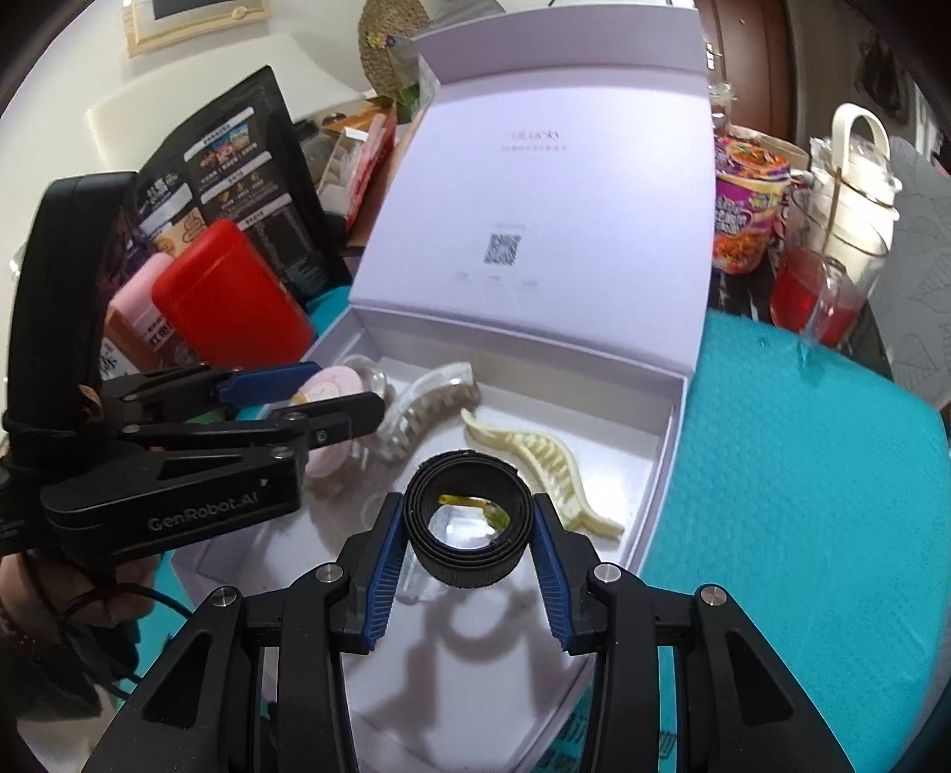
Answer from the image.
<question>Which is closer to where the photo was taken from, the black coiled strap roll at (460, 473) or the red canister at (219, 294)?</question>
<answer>Going with the black coiled strap roll.</answer>
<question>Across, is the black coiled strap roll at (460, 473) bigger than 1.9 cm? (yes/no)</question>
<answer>Yes.</answer>
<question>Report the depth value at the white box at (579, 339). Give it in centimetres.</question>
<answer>That's 16.9 cm.</answer>
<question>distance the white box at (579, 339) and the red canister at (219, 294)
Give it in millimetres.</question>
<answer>Looks like 260 mm.</answer>
